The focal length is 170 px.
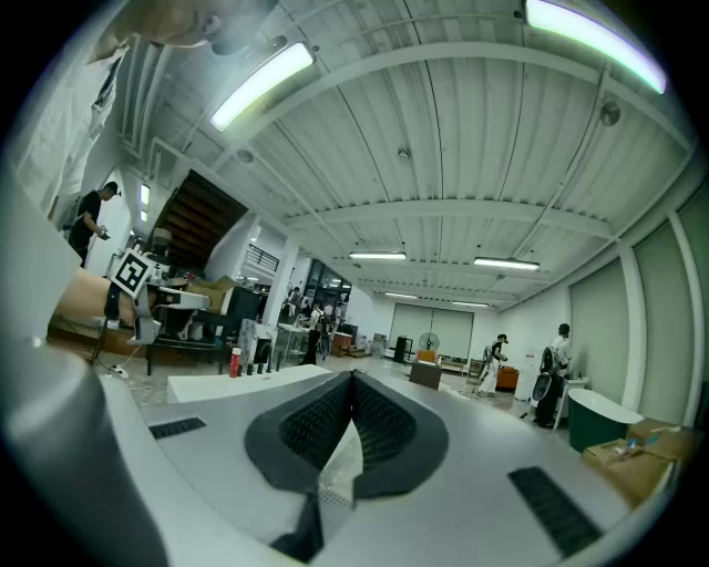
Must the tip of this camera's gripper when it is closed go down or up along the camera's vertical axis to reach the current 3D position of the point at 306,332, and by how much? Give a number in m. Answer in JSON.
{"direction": "down", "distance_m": 0.980}

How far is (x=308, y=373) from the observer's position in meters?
1.561

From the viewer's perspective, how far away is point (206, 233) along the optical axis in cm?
270.5

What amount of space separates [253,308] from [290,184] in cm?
230.3

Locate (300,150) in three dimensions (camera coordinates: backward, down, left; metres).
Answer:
(-1.604, -1.647, 0.647)

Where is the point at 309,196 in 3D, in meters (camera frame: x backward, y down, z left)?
(-2.423, -1.465, 0.727)

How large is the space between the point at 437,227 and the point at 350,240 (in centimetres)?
181.0

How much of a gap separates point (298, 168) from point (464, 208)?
222.3cm

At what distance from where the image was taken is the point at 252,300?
2.876 meters

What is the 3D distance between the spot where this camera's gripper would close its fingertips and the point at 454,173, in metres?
2.238

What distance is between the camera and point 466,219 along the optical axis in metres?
2.116

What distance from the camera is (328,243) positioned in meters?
3.879

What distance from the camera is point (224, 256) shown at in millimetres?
2839

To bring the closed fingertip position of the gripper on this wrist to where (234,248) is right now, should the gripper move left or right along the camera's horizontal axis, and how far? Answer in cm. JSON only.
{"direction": "left", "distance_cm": 227.8}

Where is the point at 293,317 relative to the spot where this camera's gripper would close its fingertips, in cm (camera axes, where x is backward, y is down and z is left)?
(-420.5, 73.1, 166.7)

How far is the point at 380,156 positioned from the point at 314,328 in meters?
3.210

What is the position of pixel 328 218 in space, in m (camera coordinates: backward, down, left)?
(-2.646, -1.160, 0.446)

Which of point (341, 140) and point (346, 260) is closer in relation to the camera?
point (341, 140)

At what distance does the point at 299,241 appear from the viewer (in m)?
3.494

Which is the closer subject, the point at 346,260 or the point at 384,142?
the point at 384,142

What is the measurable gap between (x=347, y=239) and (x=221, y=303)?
2703mm

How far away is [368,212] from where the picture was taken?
7.684 ft

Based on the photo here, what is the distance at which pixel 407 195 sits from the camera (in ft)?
6.700

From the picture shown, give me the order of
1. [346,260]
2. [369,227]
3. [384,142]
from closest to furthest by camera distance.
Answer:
1. [384,142]
2. [369,227]
3. [346,260]

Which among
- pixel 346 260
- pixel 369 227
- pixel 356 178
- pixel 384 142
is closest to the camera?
pixel 384 142

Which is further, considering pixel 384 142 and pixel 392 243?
pixel 392 243

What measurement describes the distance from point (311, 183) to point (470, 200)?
2172 mm
